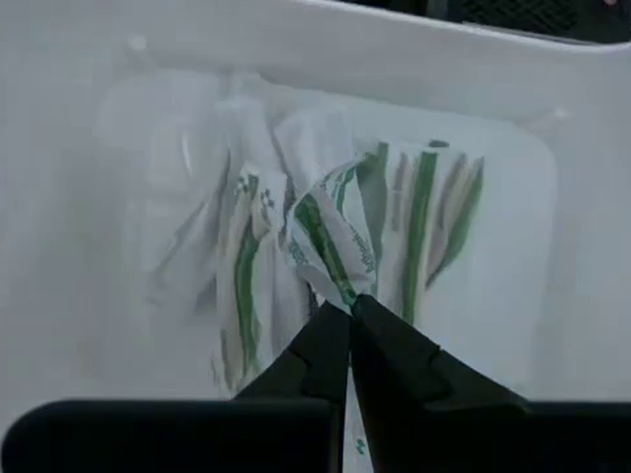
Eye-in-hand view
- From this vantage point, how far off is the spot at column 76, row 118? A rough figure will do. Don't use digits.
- six inches
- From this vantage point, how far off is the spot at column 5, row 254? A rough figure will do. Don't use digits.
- six inches
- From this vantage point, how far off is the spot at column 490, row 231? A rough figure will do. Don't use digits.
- seven inches
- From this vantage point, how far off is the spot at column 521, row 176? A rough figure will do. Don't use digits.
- seven inches
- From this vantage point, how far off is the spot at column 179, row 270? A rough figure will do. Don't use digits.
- six inches
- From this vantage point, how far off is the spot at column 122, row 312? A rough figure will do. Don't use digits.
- six inches
